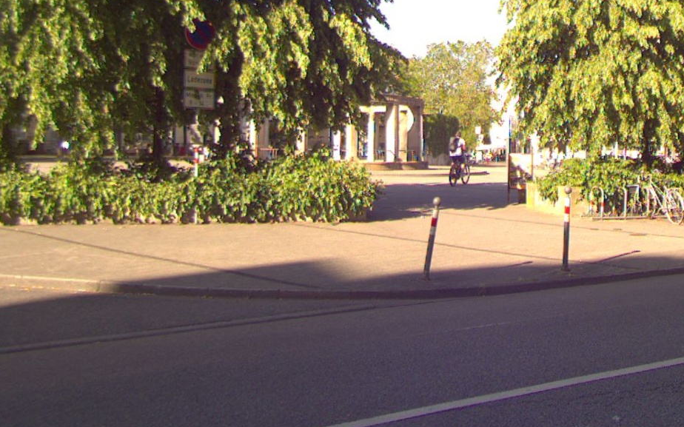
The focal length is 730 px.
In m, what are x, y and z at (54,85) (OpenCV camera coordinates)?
(-4.74, -2.11, 13.08)

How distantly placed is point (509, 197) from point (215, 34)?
28.6ft

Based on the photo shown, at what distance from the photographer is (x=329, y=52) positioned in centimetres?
1434

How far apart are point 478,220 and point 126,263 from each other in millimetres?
6850

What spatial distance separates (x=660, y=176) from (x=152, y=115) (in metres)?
10.3

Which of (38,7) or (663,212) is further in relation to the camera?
(663,212)

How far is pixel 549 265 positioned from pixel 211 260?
14.4 feet

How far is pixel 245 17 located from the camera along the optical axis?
1344cm

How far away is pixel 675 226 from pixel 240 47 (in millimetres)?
8582

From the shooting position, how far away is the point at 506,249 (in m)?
10.7

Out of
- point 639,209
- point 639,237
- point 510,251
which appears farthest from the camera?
point 639,209

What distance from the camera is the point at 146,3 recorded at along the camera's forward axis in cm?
1321

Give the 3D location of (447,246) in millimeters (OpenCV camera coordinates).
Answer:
(1624, 483, 11134)

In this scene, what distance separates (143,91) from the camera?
47.3 ft

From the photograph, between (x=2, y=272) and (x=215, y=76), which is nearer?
(x=2, y=272)

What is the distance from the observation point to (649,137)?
16.9m

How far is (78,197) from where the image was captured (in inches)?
547

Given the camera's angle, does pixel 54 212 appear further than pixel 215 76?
No

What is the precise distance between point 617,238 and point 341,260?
15.9ft

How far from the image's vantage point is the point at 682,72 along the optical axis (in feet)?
50.0

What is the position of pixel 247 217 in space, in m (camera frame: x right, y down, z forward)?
(-1.73, 0.04, 14.40)

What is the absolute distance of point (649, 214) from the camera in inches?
587

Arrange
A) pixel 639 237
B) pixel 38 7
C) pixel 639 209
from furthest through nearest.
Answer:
pixel 639 209
pixel 38 7
pixel 639 237
